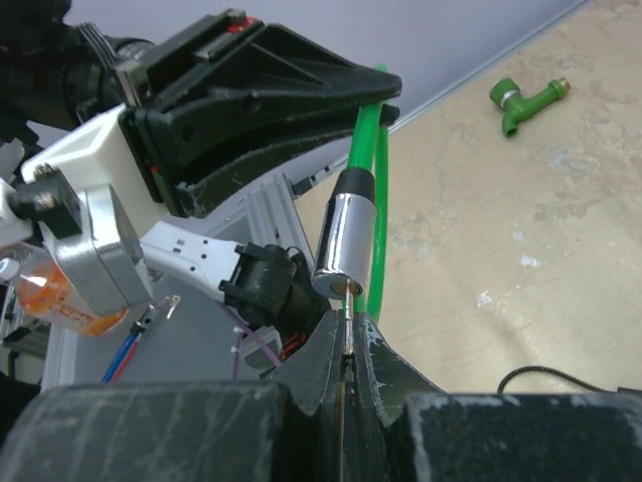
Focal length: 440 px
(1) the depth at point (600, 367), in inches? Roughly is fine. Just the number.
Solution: 16
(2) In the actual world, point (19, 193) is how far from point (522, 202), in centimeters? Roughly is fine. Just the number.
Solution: 52
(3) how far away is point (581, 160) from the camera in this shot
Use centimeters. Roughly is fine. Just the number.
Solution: 52
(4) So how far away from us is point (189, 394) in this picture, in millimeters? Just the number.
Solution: 34
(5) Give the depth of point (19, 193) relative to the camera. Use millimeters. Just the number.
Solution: 164
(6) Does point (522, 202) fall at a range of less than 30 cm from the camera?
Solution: nope
